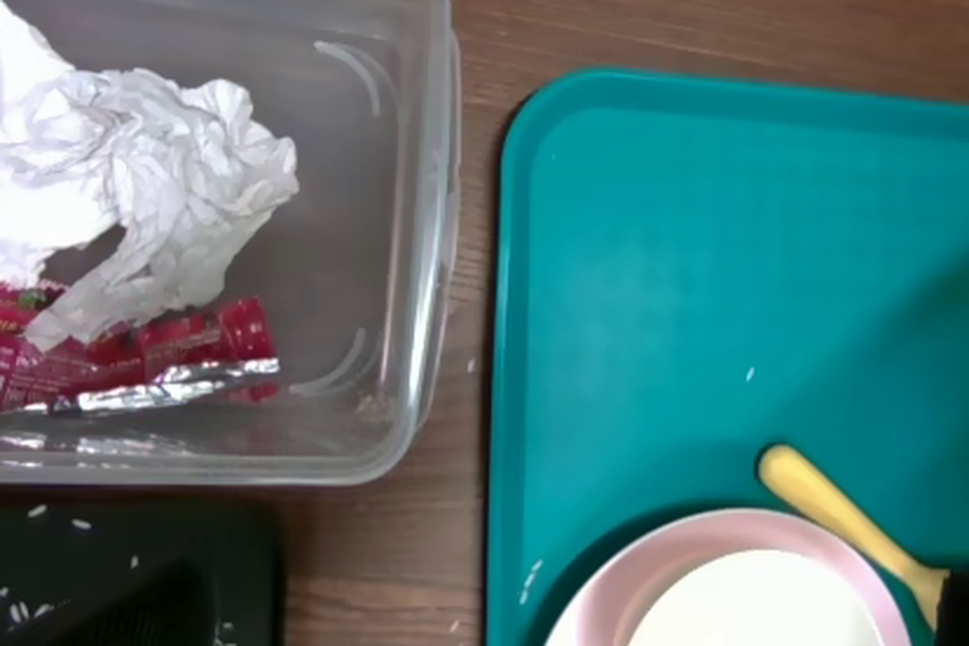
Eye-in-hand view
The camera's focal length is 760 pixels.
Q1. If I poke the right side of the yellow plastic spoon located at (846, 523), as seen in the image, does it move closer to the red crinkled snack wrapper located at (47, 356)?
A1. Yes.

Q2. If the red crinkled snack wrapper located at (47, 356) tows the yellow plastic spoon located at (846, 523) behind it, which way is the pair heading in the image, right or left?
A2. Left.

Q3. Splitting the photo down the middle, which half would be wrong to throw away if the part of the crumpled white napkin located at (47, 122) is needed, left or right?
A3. Left.

